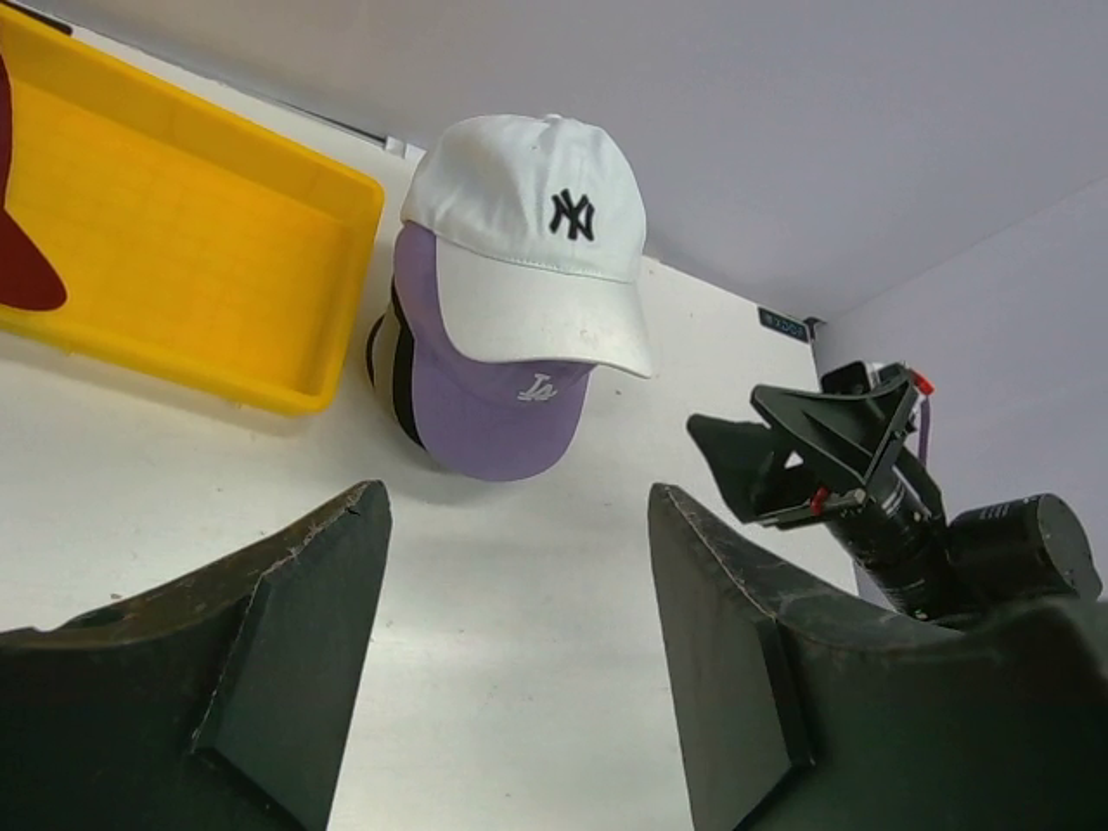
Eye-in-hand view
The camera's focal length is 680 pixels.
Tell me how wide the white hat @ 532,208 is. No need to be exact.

Looks like 6 inches.

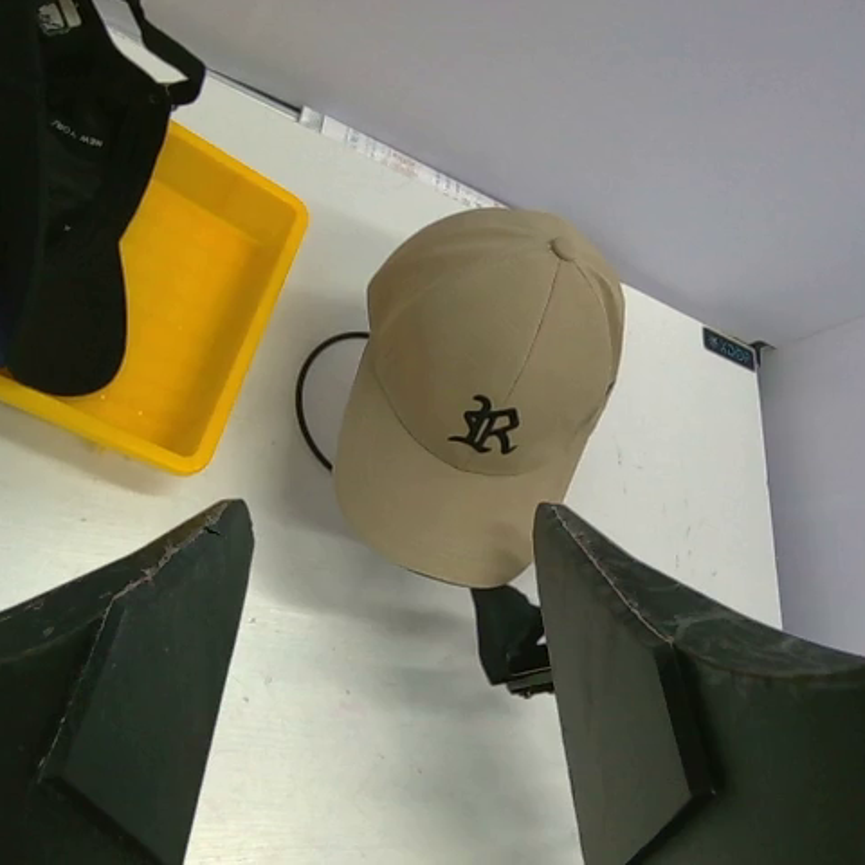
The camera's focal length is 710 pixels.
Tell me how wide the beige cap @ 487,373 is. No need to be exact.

Looks like 6 inches.

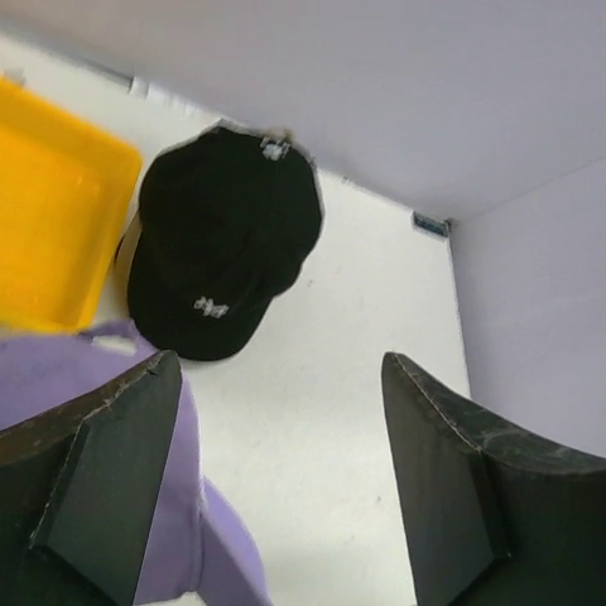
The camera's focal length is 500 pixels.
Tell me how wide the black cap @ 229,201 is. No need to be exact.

Looks like 6 inches.

